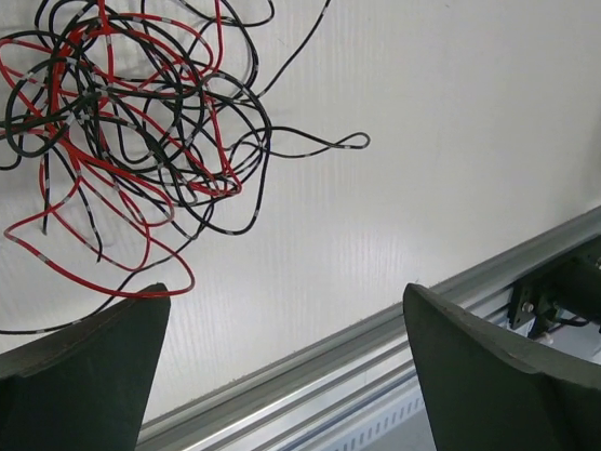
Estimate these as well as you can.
Q1. how far the surface at (37, 113) from the surface at (389, 409)
A1. 403 mm

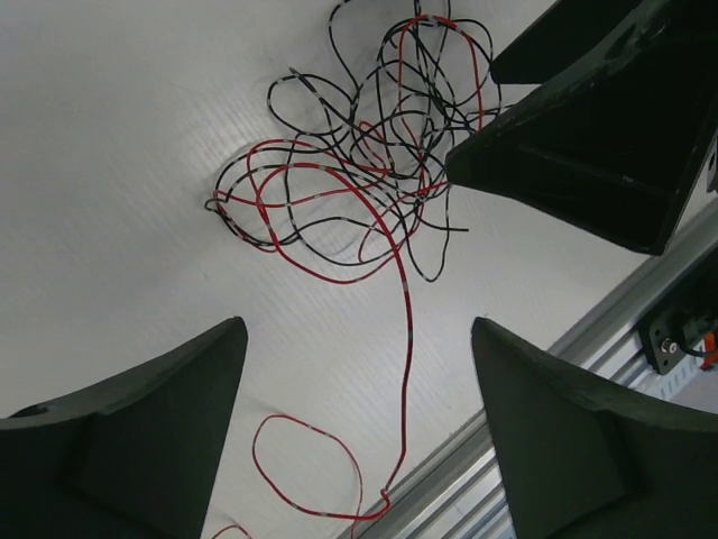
Q2. how far the surface at (591, 517) from the surface at (155, 308)
A2. 212 mm

